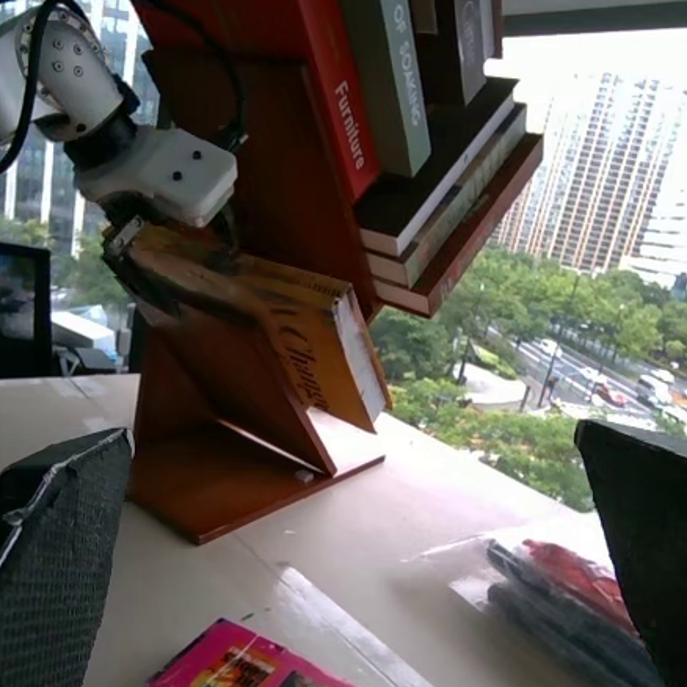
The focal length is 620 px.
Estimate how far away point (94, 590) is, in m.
0.082
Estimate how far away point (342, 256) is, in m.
0.510
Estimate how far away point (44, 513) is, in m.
0.071
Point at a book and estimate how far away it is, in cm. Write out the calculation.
Location: (396, 207)
Edge pixels: (366, 245), (495, 78)
Apparent span = sqrt((495 - 366)^2 + (245 - 78)^2) = 211 px
True span: about 15.8 cm
Depth = focal length * true span / apparent span = 620 * 15.8 / 211 = 46.4 cm
